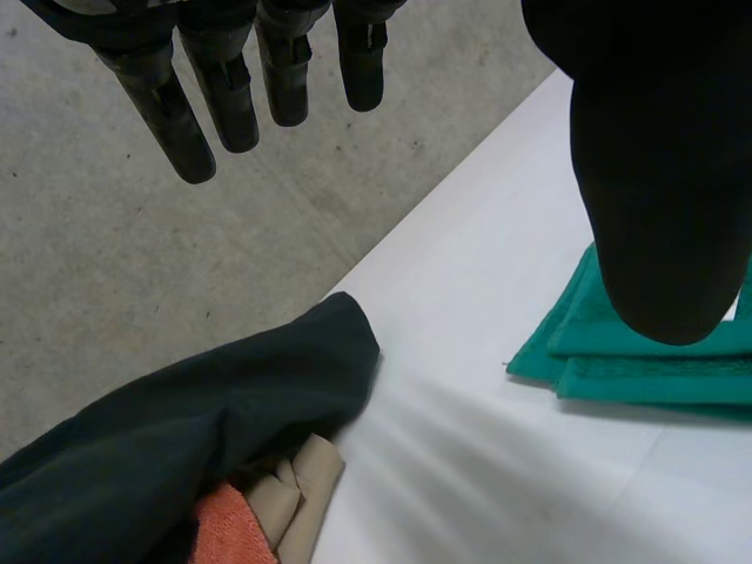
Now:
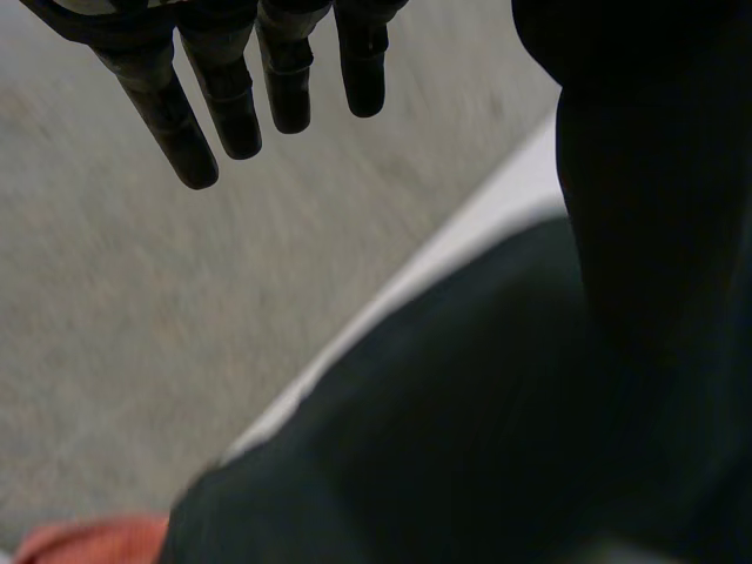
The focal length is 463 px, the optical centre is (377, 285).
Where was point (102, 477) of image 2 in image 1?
hidden
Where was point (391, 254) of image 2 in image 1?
[322, 273]
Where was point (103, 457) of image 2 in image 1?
hidden
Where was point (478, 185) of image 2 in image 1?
[401, 212]
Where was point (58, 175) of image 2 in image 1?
[25, 211]
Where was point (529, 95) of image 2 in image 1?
[448, 134]
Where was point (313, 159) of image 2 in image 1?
[252, 193]
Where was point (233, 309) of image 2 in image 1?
[181, 322]
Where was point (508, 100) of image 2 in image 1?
[428, 138]
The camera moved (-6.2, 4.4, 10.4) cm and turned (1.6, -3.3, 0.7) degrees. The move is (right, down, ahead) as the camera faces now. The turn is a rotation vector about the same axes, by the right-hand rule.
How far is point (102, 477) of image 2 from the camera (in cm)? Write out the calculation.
Match in image 1: hidden, so can't triangulate
Estimated depth ≈ 49.8 cm
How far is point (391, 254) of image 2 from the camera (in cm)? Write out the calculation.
Match in image 1: (322, 273)
Lens distortion: small
Without the rotation = (322, 273) rotated by (-1.6, 3.3, -0.7) degrees = (349, 286)
Parallax in x = 349 − 391 = -42 px
Pixels from centre = 349 − 377 = -28 px
Depth = (focal length × move right − pixels from centre × move ahead) / parallax = (463 × (-6.2) − (-28) × 10.4) / (-42) = (-2870.6 − (-291.2)) / (-42) = -2579.4 / (-42) = 61.4 cm
